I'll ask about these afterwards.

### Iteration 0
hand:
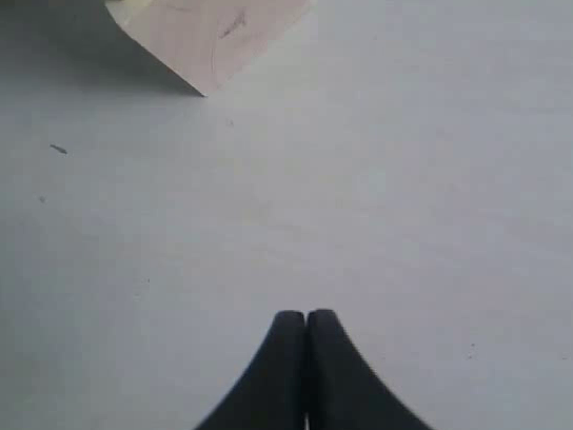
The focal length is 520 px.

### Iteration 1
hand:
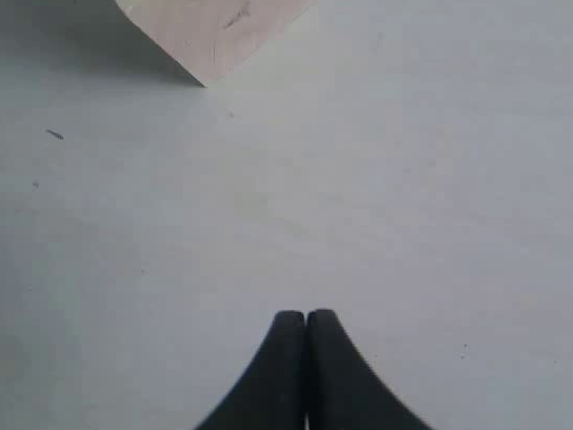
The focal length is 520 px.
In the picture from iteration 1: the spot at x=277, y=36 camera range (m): 0.287
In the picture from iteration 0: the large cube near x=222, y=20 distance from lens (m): 0.252
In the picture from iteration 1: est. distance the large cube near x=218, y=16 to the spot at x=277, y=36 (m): 0.046
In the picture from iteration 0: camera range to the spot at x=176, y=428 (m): 0.272
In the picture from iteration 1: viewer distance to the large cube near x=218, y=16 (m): 0.251
